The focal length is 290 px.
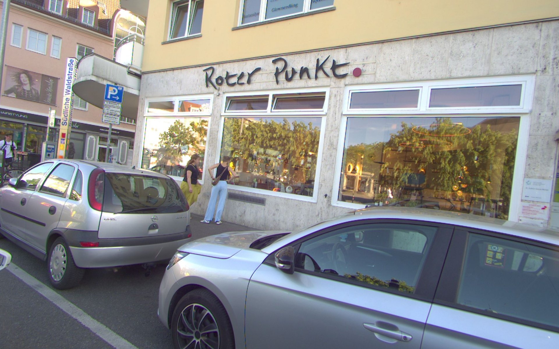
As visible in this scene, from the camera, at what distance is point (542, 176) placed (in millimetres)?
4649

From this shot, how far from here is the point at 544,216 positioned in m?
4.62

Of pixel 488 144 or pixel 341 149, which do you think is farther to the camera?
pixel 488 144

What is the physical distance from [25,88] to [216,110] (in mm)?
21972

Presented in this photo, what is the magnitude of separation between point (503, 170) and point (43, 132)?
94.0 ft

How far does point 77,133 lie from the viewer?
2365cm

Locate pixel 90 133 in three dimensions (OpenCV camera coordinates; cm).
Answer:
(-1588, -393, 2393)

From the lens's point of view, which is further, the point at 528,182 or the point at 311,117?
the point at 311,117

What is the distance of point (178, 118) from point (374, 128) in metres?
7.31

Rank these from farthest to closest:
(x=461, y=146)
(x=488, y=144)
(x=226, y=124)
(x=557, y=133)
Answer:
(x=461, y=146) > (x=488, y=144) > (x=226, y=124) > (x=557, y=133)

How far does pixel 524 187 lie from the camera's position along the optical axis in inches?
188

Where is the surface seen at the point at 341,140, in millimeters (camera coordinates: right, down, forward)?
(1346, -911, 6405)

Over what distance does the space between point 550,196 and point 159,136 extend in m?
10.9

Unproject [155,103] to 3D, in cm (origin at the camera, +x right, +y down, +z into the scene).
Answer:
(-456, -274, 1042)

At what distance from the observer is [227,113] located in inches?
319

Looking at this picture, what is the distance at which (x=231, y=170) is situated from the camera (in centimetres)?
745

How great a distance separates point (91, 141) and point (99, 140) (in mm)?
947

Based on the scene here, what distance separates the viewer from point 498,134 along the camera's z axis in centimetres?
882

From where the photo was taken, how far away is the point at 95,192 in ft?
10.9

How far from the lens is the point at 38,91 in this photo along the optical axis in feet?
71.4

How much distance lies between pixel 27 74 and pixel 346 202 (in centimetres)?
2647

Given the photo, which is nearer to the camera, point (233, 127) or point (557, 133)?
point (557, 133)

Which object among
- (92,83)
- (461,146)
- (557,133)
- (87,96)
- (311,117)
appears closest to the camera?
(557,133)
